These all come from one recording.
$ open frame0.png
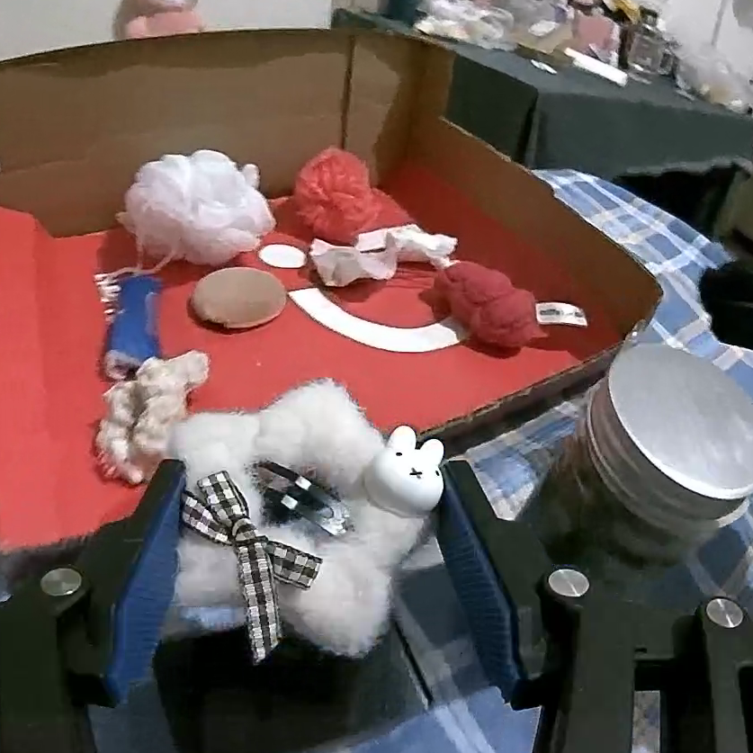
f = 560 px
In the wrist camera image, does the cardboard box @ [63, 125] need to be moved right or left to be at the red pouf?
right
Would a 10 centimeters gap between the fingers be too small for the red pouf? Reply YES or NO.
NO
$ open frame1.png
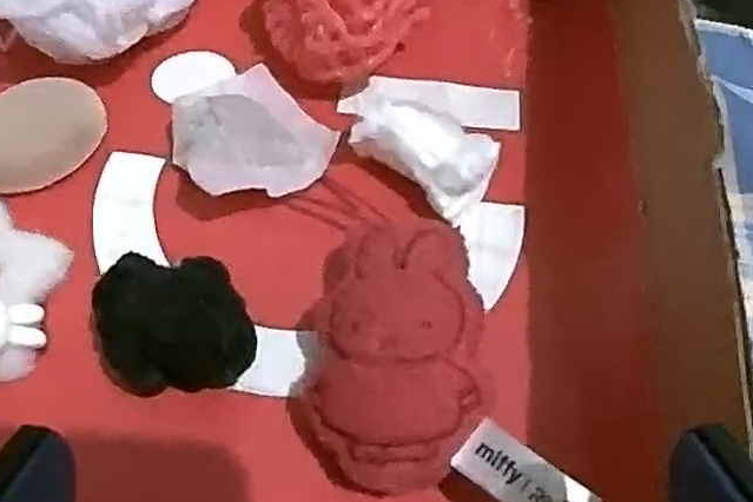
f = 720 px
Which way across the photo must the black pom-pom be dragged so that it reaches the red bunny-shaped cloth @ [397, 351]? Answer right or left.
right
